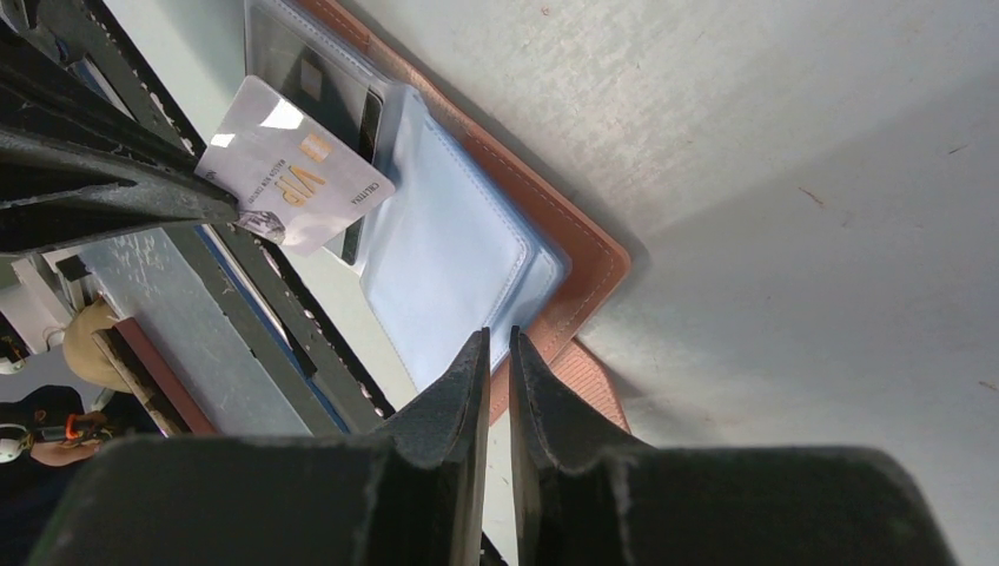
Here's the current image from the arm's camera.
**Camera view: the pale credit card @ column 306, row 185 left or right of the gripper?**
left

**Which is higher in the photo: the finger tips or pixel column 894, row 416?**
the finger tips

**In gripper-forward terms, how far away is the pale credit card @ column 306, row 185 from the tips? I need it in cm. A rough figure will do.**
6 centimeters

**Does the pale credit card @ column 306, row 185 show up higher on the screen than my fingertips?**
yes

